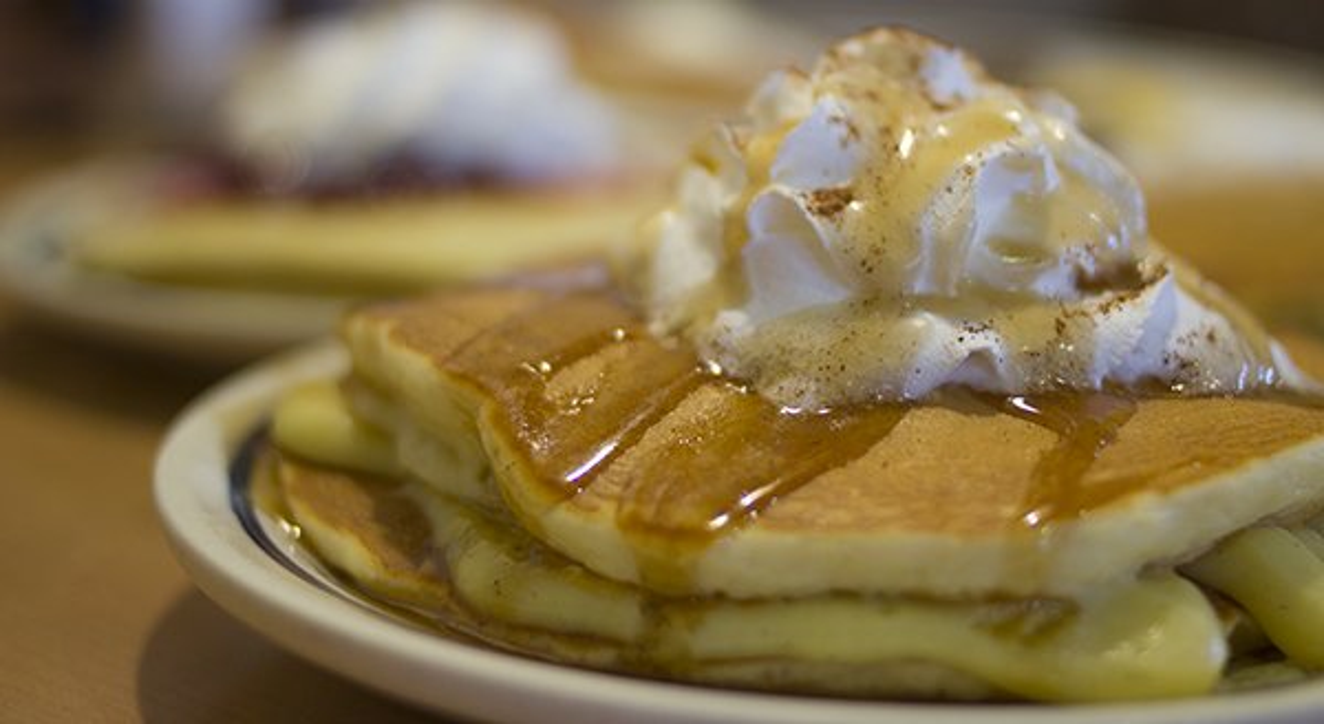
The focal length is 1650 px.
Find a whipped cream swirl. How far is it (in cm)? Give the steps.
Pixel: (927, 248)
Endpoints: (676, 195), (1305, 380)
Span in the image = √((1305 - 676)² + (380 - 195)²) = 656 px
True span ≈ 7.8 cm
Depth = focal length · true span / span in the image = 1650 · 7.8 / 656 = 19.6 cm
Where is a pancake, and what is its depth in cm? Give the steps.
Pixel: (358, 237)
Endpoints: (71, 250), (632, 224)
Span in the image = √((632 - 71)² + (250 - 224)²) = 562 px
True span ≈ 12.1 cm
Depth = focal length · true span / span in the image = 1650 · 12.1 / 562 = 35.5 cm
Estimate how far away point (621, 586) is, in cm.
17.3
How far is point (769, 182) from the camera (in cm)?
20.0
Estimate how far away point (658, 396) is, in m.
0.19
